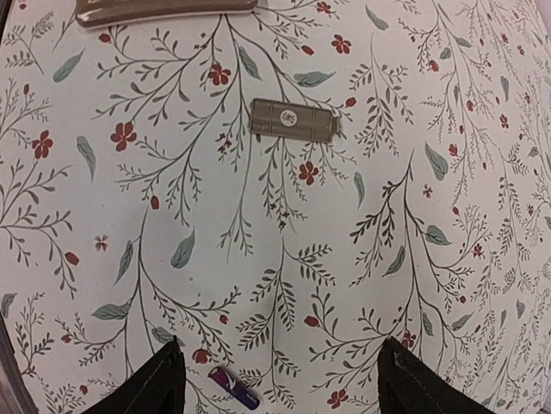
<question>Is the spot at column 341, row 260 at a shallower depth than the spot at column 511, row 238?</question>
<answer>Yes</answer>
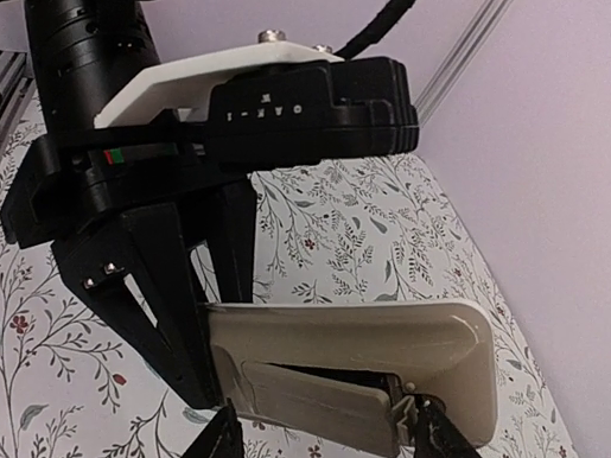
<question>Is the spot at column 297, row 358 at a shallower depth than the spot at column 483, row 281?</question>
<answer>Yes</answer>
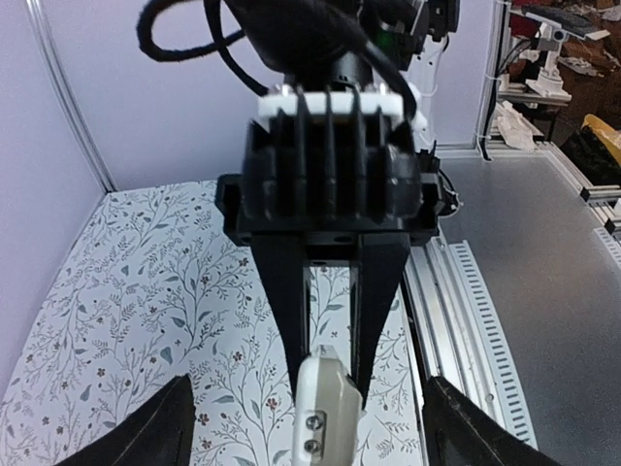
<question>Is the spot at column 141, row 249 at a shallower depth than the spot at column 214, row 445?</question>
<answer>No</answer>
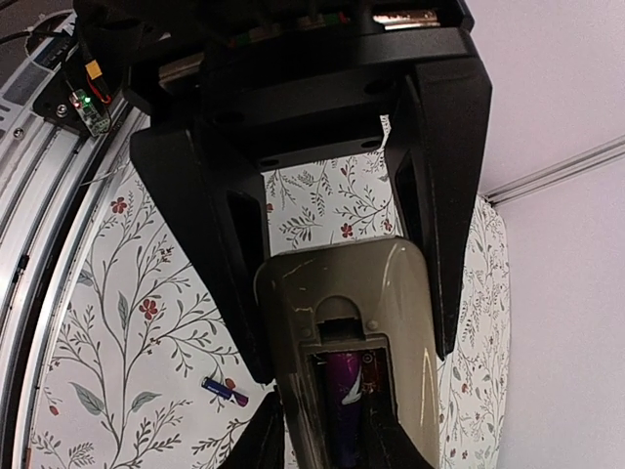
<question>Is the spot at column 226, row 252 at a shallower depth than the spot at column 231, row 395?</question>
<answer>Yes</answer>
